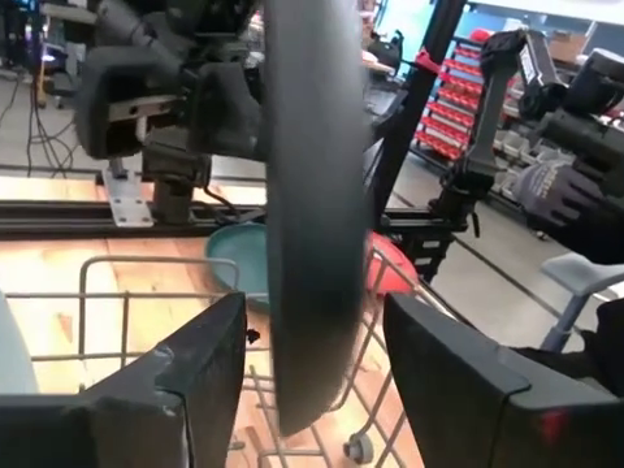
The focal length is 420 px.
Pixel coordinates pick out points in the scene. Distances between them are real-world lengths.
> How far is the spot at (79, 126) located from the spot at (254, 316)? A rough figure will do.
32 centimeters
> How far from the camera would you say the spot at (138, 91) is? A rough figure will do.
24 centimeters
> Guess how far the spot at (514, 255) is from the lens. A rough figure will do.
283 centimeters
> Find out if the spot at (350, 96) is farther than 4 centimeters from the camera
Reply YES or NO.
YES
